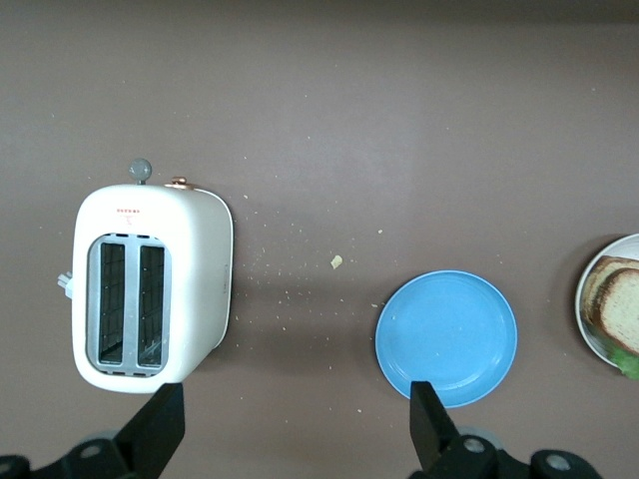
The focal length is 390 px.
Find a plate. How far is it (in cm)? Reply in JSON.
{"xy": [446, 326], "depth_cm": 55.3}
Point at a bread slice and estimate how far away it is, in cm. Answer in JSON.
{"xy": [615, 311], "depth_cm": 51.5}
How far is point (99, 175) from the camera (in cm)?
54.2
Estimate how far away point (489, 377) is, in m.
0.55
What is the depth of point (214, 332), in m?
0.49
